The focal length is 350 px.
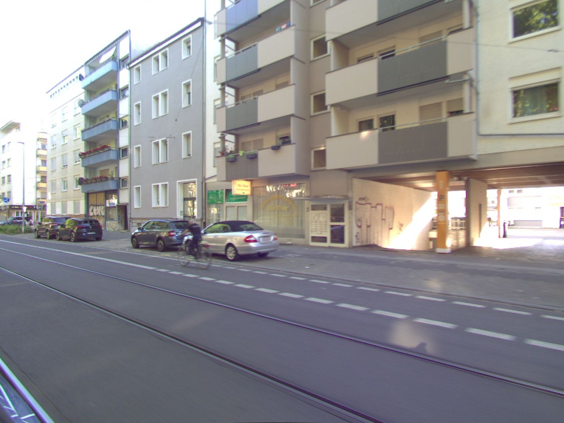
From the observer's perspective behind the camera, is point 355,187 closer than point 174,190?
Yes

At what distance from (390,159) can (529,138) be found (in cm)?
450

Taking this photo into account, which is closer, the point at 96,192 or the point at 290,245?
the point at 290,245

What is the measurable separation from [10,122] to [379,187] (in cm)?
6605

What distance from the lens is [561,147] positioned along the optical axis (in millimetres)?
11418

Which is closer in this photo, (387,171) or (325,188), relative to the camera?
(387,171)

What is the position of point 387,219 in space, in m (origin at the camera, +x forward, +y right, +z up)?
(19.10, 5.71, -0.44)

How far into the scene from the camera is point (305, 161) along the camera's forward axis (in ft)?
58.0

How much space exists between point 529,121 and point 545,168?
3.21m

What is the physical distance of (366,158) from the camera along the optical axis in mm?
14223

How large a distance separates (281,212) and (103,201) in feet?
76.6

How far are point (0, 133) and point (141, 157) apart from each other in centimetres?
5409

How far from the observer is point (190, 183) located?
86.9 feet

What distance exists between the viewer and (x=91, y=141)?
37.5 meters

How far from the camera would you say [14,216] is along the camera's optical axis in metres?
58.0

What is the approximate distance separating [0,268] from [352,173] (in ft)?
44.0

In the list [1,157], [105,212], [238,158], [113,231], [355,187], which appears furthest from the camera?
[1,157]

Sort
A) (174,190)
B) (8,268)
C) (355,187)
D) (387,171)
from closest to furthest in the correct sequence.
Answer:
(8,268) < (387,171) < (355,187) < (174,190)

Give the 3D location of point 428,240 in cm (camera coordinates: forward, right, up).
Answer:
(2488, 1033, -202)

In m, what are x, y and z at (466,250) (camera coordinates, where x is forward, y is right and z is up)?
(14.01, 7.31, -1.51)

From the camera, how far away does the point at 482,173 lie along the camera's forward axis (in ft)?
51.1

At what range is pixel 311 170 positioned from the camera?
58.8 feet

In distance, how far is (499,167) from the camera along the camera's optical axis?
13803mm
